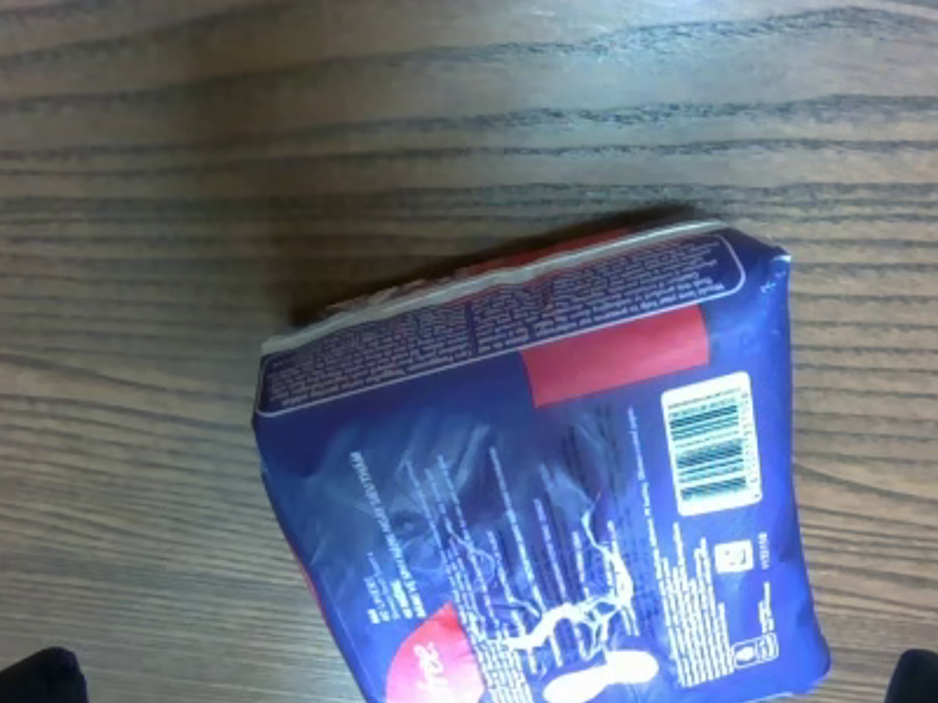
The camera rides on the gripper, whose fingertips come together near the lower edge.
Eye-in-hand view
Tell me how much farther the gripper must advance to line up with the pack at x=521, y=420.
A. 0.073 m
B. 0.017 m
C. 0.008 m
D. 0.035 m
A.
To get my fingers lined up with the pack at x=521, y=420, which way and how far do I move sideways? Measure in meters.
Right by 0.012 m.
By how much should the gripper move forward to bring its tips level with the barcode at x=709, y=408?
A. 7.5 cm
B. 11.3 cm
A.
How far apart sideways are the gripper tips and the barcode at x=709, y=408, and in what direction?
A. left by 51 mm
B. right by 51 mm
B.
